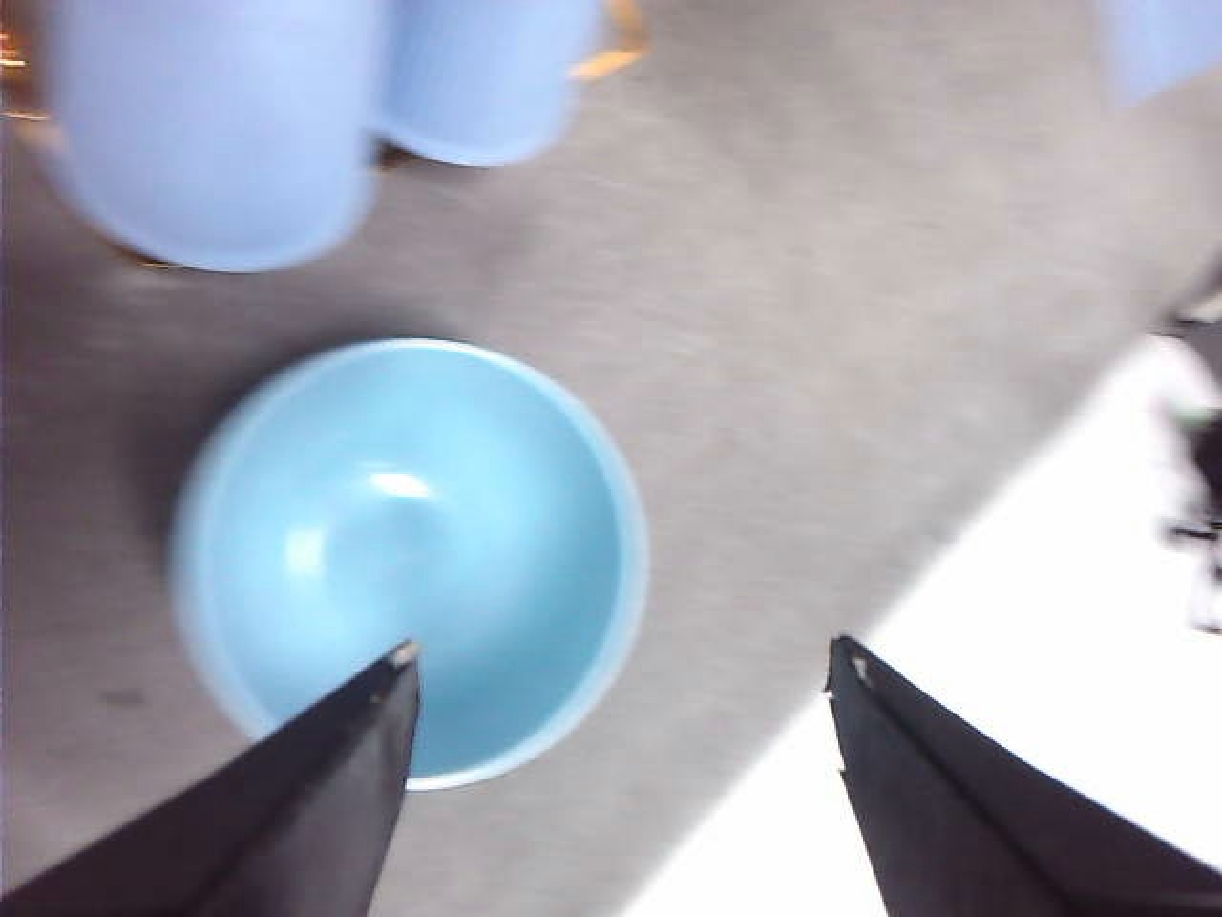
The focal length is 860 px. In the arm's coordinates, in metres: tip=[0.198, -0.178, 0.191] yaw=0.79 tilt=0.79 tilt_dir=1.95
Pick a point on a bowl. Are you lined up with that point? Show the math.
Bowl: at (411, 554)
Going straight down, the gripper lands at: (444, 725)
Gap right in the image ≈ -0.010 m
Gap up in the image ≈ 0.054 m
Image right, in the arm's axes = (cos(yaw), sin(yaw)) = (cos(0.79), sin(0.79)) = (0.704, 0.710)
Image up, in the arm's axes = (-sin(yaw), cos(yaw)) = (-0.710, 0.704)
Move = gap right × image right + gap up × image up = -0.010 × (0.704, 0.710) + 0.054 × (-0.710, 0.704) = (-0.045, 0.031) m
Goal = tip + move = (0.198, -0.178) + (-0.045, 0.031) = (0.153, -0.147) m
Distance to move = √((-0.045)² + 0.031²) = 0.055 m
Lined up (within 0.02 m)? 0.055 ≥ 0.02, so no
